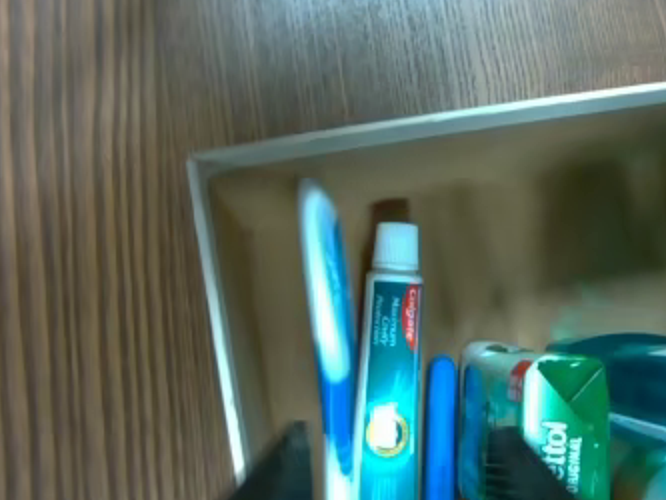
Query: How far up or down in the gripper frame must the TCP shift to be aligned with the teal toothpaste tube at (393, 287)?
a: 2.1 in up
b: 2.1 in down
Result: b
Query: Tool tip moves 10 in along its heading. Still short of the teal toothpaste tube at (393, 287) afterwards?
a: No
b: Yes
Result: a
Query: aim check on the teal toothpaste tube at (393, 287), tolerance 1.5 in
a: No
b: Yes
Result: a
